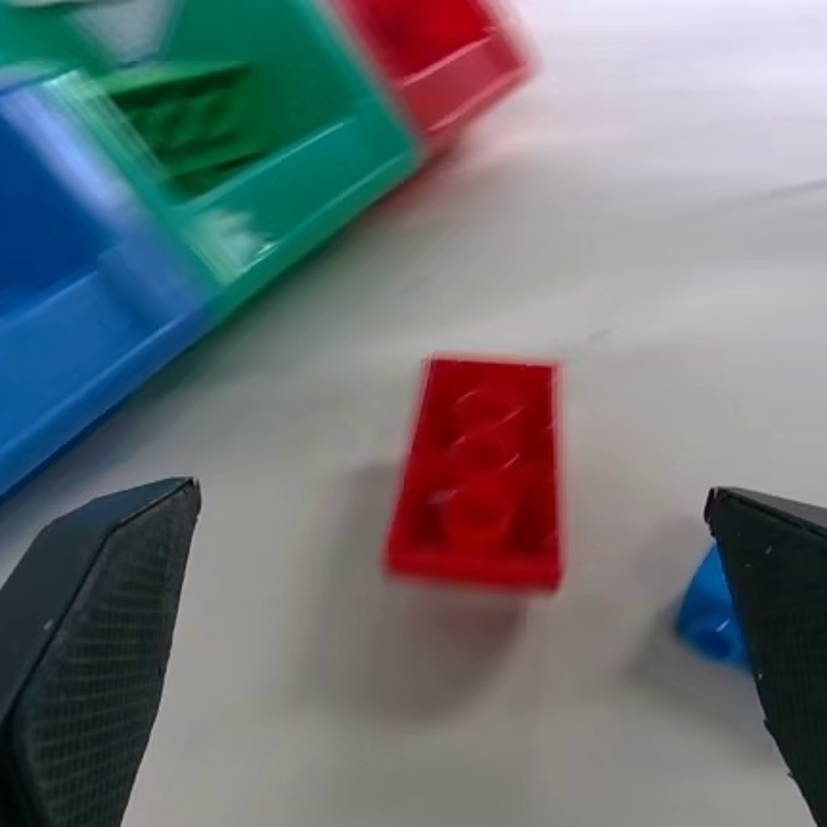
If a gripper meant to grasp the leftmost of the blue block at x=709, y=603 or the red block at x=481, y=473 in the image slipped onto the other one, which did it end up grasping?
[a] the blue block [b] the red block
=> [a]
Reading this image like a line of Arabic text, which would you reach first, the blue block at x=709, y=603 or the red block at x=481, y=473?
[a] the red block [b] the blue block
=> [b]
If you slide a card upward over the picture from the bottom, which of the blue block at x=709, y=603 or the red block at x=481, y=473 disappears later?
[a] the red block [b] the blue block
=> [a]
